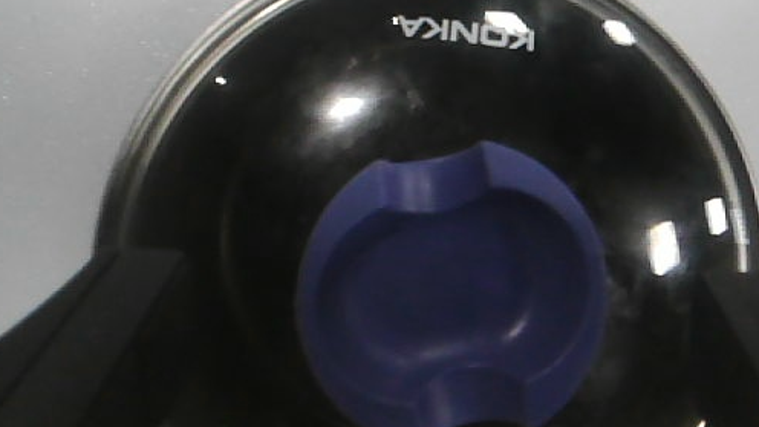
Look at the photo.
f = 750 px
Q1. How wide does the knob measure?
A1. roughly 0.060 metres

